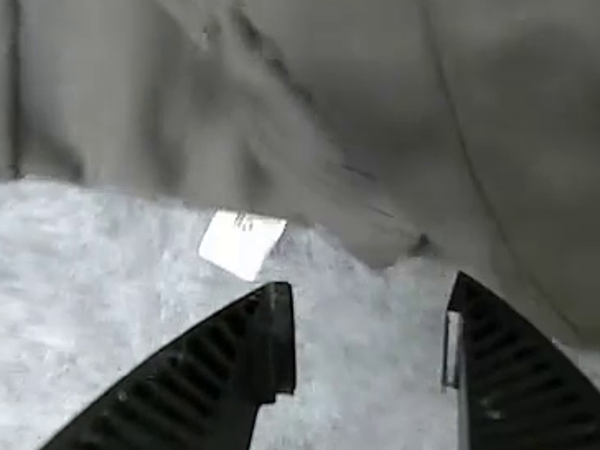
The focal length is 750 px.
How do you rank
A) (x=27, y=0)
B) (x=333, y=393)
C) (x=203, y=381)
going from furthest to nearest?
1. (x=333, y=393)
2. (x=27, y=0)
3. (x=203, y=381)

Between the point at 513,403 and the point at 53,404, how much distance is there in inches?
5.52

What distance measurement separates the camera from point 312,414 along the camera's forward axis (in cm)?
20.0

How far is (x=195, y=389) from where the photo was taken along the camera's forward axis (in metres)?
0.104

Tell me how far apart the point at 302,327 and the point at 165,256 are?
1.49 inches

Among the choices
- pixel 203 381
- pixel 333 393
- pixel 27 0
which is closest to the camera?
pixel 203 381

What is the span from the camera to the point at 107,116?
0.159 meters

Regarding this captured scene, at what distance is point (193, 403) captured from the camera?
0.102 m

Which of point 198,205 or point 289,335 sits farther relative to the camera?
point 198,205

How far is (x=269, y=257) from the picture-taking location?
0.177 metres

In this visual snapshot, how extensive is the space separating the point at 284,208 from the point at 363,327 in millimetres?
40

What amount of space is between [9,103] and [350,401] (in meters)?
0.110

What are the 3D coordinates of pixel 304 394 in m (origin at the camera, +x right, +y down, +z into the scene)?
(0.001, 0.044, 0.197)

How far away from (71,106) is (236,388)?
80mm

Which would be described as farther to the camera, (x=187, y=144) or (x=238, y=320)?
(x=187, y=144)

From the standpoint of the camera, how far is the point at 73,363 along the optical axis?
19.4cm

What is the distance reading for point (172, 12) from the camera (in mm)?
149

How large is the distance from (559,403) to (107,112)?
10.7cm

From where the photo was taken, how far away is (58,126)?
162 mm

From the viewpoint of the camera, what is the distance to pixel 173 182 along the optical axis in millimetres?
166

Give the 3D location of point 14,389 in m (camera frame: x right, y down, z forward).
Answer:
(-0.073, 0.042, 0.199)

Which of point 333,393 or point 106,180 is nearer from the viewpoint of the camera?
point 106,180

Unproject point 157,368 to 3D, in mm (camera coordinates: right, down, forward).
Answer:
(-20, 20, 108)
